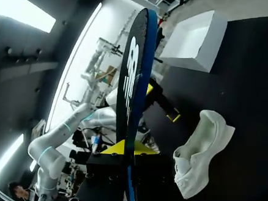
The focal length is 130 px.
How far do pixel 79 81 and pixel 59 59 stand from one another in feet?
3.989

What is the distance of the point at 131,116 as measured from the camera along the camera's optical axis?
0.275 feet

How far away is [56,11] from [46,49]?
1.355 meters

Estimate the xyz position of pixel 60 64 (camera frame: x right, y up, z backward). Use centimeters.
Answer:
(-280.2, 132.9, -422.9)

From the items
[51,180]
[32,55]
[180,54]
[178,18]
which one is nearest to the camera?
[51,180]

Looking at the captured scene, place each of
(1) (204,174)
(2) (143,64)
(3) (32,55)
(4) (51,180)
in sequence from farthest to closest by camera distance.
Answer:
(3) (32,55), (4) (51,180), (1) (204,174), (2) (143,64)

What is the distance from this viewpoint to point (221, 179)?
242mm

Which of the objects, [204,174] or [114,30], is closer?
[204,174]

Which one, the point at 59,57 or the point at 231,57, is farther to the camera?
the point at 59,57

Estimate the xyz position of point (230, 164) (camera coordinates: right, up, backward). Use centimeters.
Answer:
(26.0, -17.5, -24.5)

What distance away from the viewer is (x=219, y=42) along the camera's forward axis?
1.417 feet

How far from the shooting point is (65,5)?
2860 mm

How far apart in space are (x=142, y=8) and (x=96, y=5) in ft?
5.711

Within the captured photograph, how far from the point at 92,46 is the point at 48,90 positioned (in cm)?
247.0

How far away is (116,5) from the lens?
3.855 metres

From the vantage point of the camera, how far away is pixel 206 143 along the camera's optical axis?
1.064ft

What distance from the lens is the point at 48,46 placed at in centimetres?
332.8

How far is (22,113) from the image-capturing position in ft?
10.344

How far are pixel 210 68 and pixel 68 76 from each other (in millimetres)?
4956

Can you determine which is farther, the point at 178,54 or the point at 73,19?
the point at 73,19

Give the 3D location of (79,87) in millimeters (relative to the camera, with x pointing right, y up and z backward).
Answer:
(-2093, 480, -4638)

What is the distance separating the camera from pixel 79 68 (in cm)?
444.3

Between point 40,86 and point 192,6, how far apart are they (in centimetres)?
571.1
